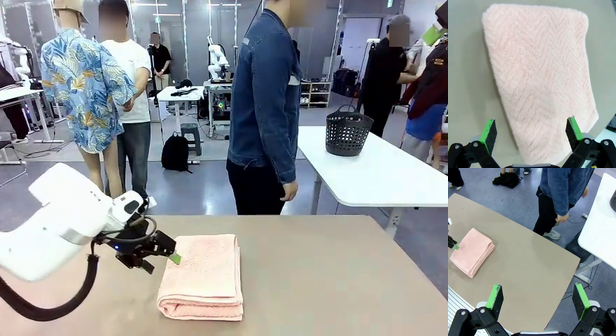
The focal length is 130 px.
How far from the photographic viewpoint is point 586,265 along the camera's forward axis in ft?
3.892

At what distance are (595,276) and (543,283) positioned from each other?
1.251 m

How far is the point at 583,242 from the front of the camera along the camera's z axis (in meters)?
0.819

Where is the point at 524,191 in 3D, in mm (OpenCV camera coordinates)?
(-129, -1071, 2069)

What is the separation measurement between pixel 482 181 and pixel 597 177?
270.9 cm

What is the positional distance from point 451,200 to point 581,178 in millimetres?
1030

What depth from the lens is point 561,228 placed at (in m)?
1.859

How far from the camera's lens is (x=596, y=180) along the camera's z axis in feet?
7.926

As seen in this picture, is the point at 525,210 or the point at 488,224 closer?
the point at 488,224

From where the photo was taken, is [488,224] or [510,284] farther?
[488,224]

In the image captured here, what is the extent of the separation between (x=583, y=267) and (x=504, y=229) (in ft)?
2.899

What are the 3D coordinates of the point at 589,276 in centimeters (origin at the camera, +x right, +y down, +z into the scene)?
(79.7, 34.7, 161.7)

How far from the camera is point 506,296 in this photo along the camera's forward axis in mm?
671

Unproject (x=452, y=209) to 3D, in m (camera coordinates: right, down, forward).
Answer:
(-0.653, -0.348, 0.854)

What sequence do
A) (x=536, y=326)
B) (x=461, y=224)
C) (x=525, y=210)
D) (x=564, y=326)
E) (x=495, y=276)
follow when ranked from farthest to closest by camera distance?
1. (x=525, y=210)
2. (x=564, y=326)
3. (x=461, y=224)
4. (x=495, y=276)
5. (x=536, y=326)

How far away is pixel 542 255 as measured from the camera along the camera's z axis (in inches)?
30.14

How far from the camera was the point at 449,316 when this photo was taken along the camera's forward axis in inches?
28.14

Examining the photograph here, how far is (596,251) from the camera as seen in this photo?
0.805 m

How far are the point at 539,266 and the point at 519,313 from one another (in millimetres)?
297

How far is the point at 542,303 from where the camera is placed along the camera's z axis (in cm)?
67.1

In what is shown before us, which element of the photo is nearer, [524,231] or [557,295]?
[557,295]

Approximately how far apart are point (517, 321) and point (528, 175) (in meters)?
2.514

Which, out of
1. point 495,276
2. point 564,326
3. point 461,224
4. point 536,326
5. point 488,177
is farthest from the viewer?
point 488,177
